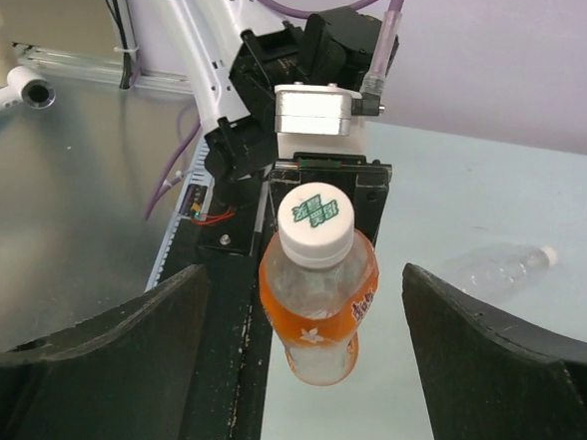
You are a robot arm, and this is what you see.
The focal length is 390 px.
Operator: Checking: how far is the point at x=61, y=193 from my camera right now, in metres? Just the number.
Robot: 0.571
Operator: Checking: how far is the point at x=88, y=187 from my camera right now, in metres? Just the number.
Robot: 0.585
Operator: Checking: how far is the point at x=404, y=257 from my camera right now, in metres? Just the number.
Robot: 0.564
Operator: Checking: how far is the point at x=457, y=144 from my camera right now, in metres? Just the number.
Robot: 0.758
